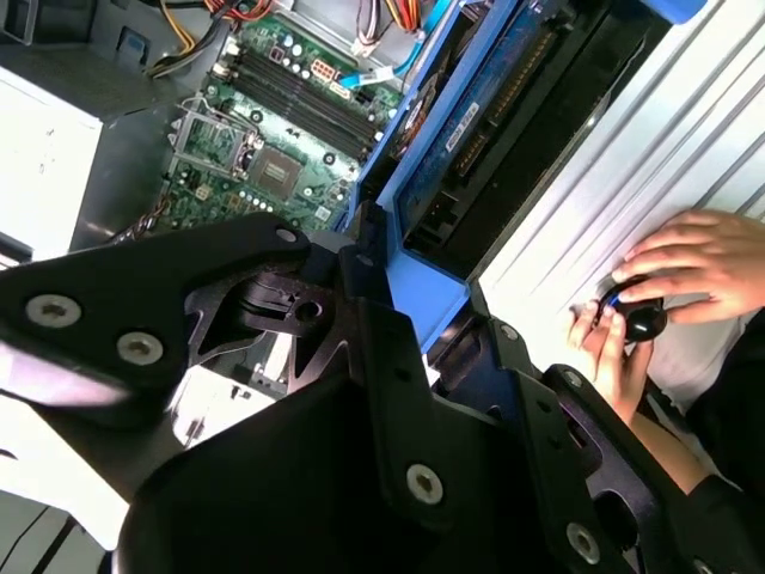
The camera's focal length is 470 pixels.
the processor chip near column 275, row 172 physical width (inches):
1.7
